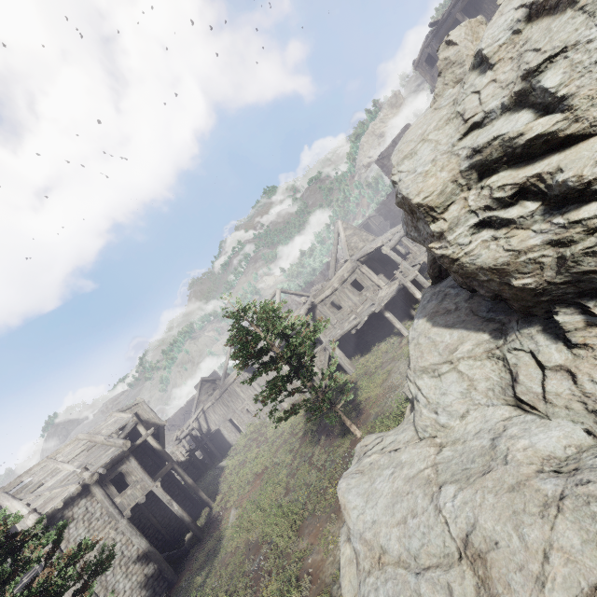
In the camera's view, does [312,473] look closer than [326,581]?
No

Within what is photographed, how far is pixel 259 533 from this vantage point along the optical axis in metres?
12.9

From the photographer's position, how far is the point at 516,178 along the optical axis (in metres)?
4.07

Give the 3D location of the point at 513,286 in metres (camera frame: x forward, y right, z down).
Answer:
(4.65, 3.35, -0.18)

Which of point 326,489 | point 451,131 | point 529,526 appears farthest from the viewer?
point 326,489

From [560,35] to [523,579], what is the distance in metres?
6.15

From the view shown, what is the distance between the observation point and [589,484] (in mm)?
3354

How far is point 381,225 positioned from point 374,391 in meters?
61.4

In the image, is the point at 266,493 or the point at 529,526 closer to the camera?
the point at 529,526

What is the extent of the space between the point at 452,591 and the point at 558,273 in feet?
14.9

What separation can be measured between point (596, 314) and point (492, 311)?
204 centimetres

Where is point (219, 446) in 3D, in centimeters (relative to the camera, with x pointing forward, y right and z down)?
(3625, -957, 1796)

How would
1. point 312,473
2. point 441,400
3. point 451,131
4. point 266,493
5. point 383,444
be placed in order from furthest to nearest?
point 266,493 > point 312,473 > point 383,444 > point 441,400 > point 451,131

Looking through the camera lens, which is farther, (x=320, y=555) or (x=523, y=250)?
(x=320, y=555)

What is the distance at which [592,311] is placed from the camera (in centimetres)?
402

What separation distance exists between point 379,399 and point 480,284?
995 centimetres

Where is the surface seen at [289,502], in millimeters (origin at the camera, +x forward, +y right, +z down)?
(12828, -381, 8759)

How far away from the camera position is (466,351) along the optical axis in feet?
20.4

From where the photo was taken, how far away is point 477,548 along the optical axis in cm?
400

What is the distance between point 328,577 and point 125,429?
18.9 m

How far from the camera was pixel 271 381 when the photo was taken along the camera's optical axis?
12562 mm

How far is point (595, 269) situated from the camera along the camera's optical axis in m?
3.66

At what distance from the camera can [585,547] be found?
3111mm
